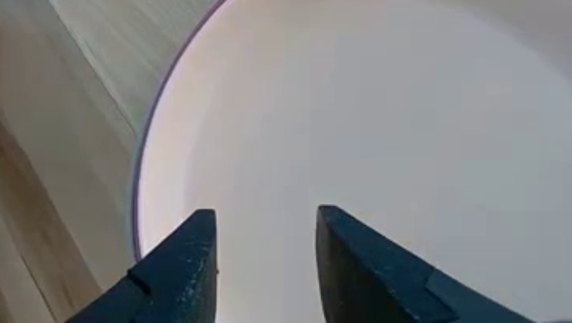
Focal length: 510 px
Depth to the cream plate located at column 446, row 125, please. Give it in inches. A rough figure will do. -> ~7 inches
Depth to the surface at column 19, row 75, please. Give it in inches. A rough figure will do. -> ~16 inches
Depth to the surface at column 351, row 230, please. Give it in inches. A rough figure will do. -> ~4 inches
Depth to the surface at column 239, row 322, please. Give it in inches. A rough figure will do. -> ~7 inches
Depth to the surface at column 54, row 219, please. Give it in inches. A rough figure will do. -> ~15 inches
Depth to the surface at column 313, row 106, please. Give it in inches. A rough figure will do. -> ~8 inches
